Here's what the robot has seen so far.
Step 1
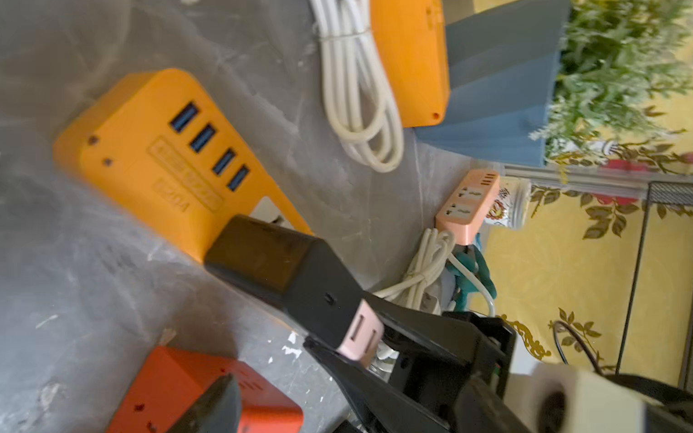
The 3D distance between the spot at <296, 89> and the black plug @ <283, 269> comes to 123 mm.
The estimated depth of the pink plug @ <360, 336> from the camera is 148 mm.
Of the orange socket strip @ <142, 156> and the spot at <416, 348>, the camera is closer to the orange socket strip @ <142, 156>.
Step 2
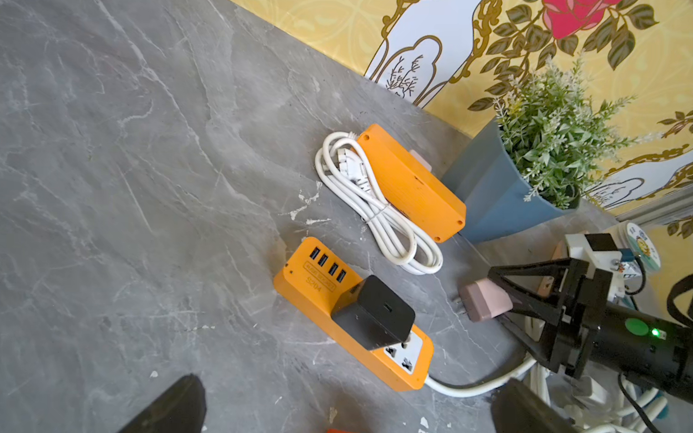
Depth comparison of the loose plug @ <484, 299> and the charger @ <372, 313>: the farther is the loose plug.
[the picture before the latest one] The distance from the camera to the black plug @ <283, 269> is 110 mm.
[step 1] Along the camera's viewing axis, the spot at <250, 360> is 198 mm out.
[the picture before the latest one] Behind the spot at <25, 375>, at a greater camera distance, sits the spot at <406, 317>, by 54 mm.
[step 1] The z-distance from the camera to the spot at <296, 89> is 191 mm.
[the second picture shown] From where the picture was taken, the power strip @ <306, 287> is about 258 mm away.
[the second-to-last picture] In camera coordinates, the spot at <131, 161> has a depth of 101 mm.
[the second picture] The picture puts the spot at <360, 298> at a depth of 221 mm.
